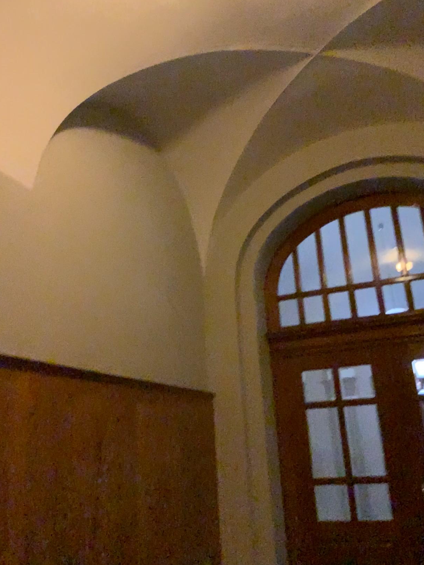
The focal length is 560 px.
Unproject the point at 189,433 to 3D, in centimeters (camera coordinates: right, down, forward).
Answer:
(-19, 131, 493)

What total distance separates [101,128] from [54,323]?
1753 mm

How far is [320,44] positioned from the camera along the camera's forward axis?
4362 mm

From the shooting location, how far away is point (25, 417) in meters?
3.10

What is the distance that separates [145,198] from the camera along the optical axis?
16.2 ft

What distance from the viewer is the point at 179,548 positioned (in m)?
4.44

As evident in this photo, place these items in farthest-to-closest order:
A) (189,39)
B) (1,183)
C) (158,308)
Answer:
(158,308) → (189,39) → (1,183)

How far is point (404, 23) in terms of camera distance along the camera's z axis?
13.5 feet

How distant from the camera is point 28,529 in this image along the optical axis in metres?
3.00

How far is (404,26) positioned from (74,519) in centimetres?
410

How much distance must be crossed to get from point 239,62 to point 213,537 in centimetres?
412

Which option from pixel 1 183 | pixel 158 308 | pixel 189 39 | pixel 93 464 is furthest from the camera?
pixel 158 308

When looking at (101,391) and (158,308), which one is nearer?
(101,391)

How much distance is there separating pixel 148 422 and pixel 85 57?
2653 millimetres

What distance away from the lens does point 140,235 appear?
15.5ft

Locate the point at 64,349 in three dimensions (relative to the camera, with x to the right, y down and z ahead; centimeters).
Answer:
(-93, 42, 355)

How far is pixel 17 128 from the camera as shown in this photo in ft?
11.0

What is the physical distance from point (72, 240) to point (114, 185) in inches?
32.0

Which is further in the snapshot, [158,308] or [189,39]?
[158,308]

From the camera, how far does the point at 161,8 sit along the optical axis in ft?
12.0

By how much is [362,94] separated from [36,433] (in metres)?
3.85

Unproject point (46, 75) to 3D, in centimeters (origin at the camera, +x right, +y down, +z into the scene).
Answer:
(-104, -130, 346)
